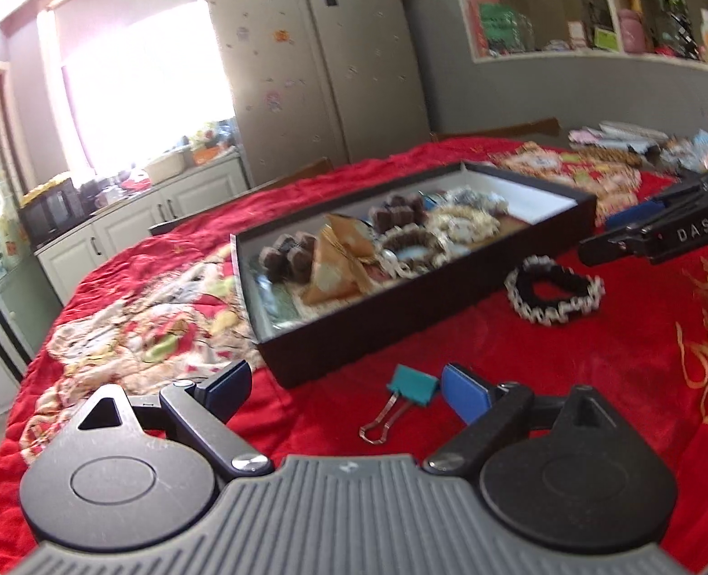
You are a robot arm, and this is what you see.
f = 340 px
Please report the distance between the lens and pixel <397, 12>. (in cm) Approximately 120.3 centimeters.
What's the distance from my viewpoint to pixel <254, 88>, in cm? Roughly 116.2 centimeters from the viewpoint.
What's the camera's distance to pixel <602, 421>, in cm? Its depth is about 6.9 centimeters.
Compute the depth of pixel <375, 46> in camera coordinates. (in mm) It's 1255 millimeters away.
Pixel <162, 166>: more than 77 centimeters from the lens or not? yes
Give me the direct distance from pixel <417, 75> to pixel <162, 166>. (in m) They're about 1.390 meters apart.
